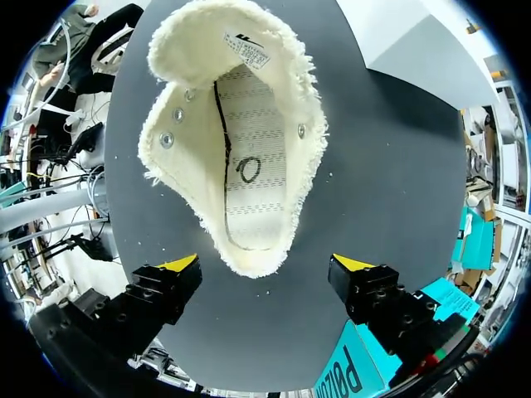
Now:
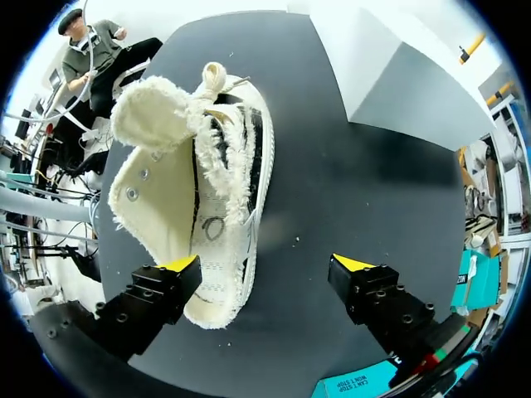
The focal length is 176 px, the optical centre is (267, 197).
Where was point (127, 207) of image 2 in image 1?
[162, 156]
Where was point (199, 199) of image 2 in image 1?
[230, 141]
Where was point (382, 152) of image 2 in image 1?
[396, 100]
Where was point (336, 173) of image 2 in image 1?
[360, 114]
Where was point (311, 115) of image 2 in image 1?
[332, 60]
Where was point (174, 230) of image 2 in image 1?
[211, 176]
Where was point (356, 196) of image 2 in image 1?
[378, 137]
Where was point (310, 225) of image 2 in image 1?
[341, 161]
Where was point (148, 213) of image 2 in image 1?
[185, 160]
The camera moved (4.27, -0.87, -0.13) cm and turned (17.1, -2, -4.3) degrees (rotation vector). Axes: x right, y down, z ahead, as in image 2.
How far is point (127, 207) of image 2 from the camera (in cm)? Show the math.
Match in image 1: (162, 156)
Lens distortion: too large to triangulate
Depth ≈ 9.6 cm
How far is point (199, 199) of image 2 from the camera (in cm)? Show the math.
Match in image 1: (230, 141)
Lens distortion: small
Corrected for the turn = (230, 141) rotated by (-17.1, 2, 4.3) degrees = (240, 193)
Parallax in x = 240 - 199 = 41 px
Pixels from centre = 240 - 267 = -27 px
Depth = (focal length · move right - pixels from centre · move ahead) / parallax = (176 · 4.27 - (-27) · (-0.13)) / 41 = (751.52 - 3.51) / 41 = 748.01 / 41 = 18.2 cm
